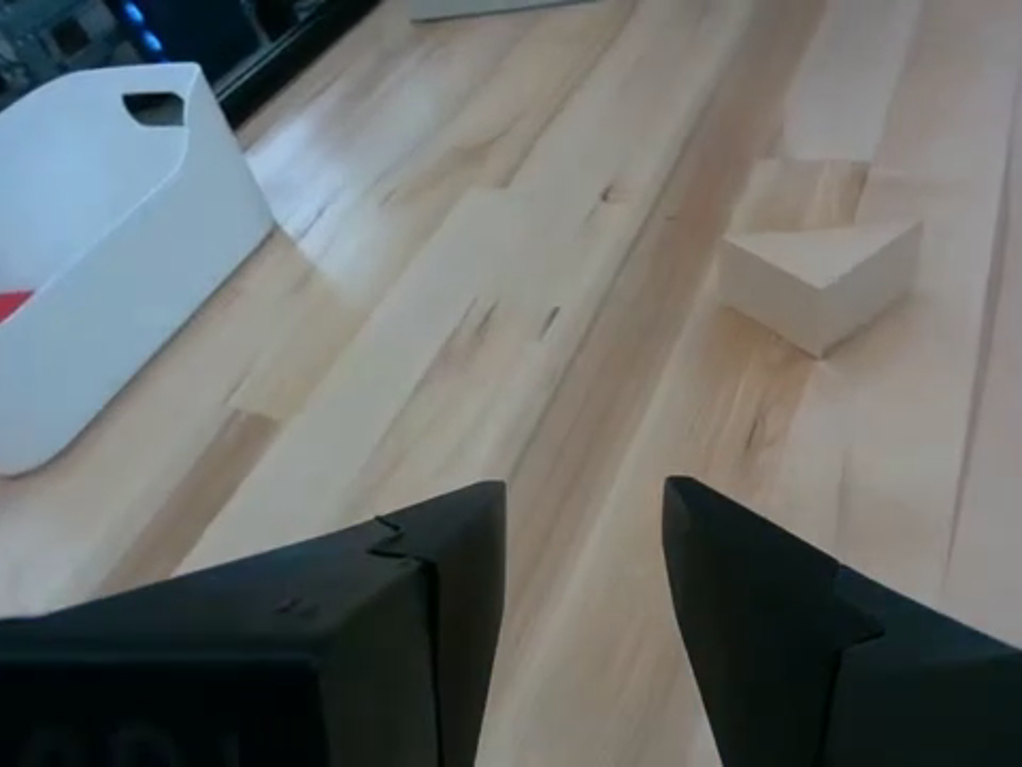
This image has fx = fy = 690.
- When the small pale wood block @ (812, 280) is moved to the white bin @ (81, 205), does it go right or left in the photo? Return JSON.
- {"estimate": "left"}
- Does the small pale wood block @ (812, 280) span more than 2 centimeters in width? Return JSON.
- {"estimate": true}
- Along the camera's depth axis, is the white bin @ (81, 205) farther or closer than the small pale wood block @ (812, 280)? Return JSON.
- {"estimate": "farther"}
